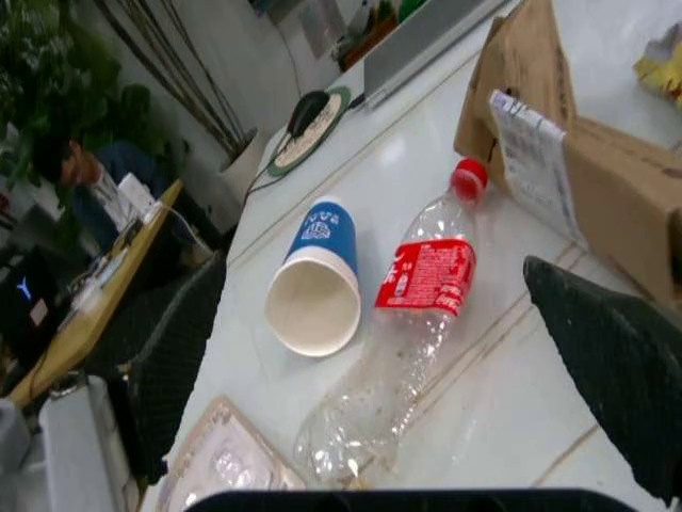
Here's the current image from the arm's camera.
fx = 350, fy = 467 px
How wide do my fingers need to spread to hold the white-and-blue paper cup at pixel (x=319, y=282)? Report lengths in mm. 74 mm
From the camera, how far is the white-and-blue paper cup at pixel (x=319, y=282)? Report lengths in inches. 12.9 in
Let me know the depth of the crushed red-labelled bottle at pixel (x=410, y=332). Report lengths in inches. 9.7 in
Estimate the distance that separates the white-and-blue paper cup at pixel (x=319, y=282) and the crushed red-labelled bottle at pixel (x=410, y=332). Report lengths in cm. 10.9 cm
